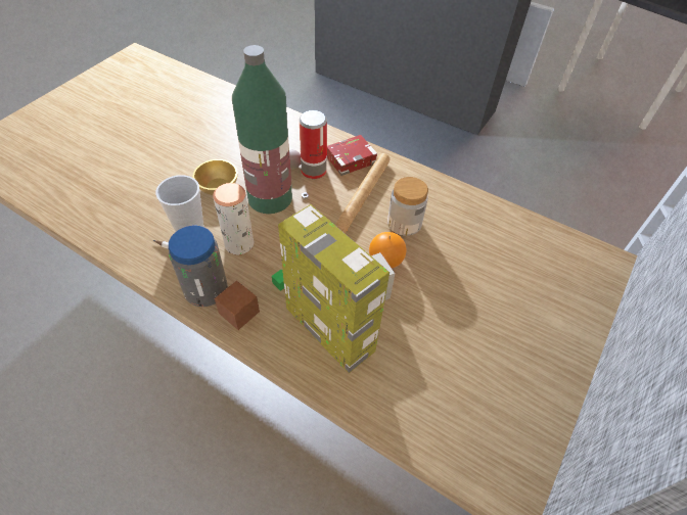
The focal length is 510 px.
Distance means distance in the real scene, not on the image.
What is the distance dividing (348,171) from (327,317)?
1.377ft

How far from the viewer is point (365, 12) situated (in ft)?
6.61

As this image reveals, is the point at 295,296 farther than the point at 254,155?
No

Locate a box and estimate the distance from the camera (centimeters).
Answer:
[332, 286], 64.2 centimeters

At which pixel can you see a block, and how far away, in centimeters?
(237, 305), 78.4 centimeters

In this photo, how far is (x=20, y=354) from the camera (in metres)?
1.44

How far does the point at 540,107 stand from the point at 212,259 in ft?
6.38

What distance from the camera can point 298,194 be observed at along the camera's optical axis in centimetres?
100.4

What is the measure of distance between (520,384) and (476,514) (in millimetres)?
199

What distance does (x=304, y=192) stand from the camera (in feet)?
3.31

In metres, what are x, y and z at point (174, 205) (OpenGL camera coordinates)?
(-0.282, 0.086, -0.832)

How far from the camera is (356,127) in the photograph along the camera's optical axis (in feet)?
6.98

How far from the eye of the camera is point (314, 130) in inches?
36.64

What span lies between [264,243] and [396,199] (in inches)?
9.92

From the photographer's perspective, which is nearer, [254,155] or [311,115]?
[254,155]

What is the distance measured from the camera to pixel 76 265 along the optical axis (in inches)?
64.48

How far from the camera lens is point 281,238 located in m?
0.69

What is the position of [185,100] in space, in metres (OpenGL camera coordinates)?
(-0.375, 0.372, -1.184)

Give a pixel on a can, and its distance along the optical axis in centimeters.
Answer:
[313,144], 95.7 centimeters

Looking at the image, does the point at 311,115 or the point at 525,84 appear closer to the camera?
the point at 311,115
